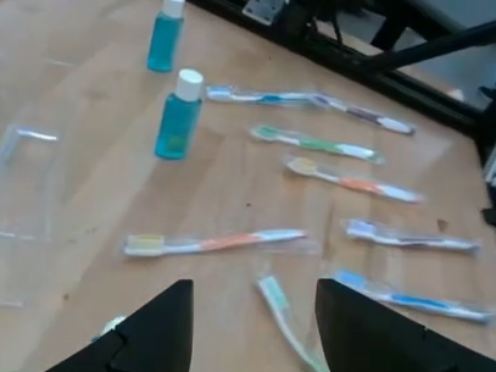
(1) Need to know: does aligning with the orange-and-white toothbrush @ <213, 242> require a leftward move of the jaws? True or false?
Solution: True.
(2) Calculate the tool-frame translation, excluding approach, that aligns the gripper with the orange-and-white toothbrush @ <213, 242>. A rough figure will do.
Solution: Go 0.01 meters to the left and 0.08 meters down.
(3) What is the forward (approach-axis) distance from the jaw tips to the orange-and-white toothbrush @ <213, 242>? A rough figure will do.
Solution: 0.23 meters ahead.
